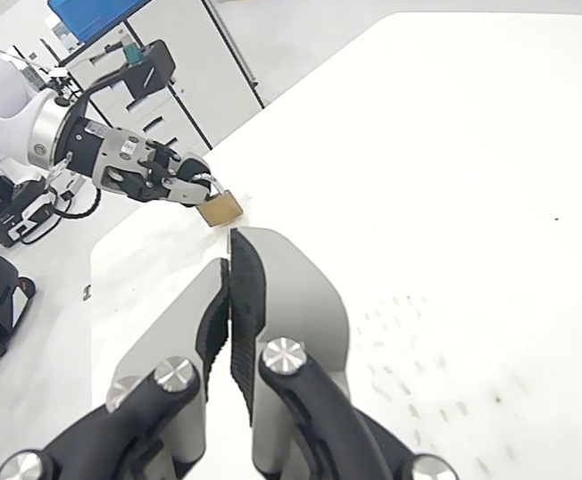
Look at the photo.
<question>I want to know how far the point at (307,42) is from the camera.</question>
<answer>approximately 326.3cm</answer>
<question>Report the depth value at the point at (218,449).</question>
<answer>approximately 28.5cm</answer>
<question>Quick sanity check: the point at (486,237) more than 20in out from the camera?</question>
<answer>no</answer>
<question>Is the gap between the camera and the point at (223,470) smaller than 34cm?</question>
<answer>yes</answer>
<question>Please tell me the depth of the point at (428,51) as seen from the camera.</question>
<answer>approximately 52.9cm</answer>
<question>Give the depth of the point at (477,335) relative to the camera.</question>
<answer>approximately 25.9cm</answer>
